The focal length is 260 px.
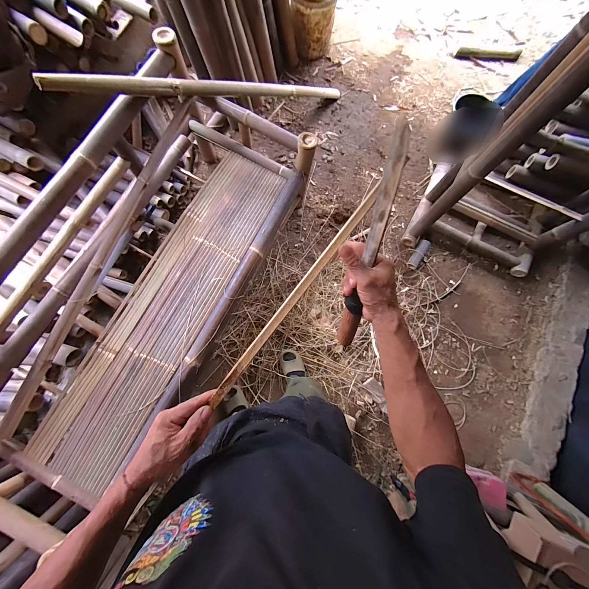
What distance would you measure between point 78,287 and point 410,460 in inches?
46.43

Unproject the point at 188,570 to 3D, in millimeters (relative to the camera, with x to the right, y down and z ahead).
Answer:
(-91, 235, 218)

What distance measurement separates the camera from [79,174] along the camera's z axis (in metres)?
0.89

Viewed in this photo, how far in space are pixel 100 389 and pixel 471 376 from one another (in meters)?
1.73

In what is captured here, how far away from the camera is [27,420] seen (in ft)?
3.88

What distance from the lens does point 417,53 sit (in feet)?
5.64

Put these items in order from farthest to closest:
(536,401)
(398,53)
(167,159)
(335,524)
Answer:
(398,53), (536,401), (167,159), (335,524)

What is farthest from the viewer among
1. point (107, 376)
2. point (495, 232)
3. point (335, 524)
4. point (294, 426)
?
point (495, 232)

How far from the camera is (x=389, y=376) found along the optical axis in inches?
14.81

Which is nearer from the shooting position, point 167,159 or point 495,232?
point 167,159

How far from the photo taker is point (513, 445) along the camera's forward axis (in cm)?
127.9

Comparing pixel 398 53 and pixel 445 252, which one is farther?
pixel 398 53

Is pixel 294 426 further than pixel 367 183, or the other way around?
pixel 367 183

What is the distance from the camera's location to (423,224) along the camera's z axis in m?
1.31

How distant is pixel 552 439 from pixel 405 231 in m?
1.27

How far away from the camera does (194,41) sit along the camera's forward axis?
1.22m

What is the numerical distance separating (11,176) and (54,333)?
0.83 m

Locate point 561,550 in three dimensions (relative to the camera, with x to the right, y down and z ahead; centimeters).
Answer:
(74.4, 71.5, 71.3)

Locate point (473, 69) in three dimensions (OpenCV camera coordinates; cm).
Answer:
(119.6, -150.2, 170.6)

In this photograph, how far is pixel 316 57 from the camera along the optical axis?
167.1 centimetres

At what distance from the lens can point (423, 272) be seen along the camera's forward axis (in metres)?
1.46

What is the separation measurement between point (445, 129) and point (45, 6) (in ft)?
6.46

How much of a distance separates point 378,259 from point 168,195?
1342 millimetres
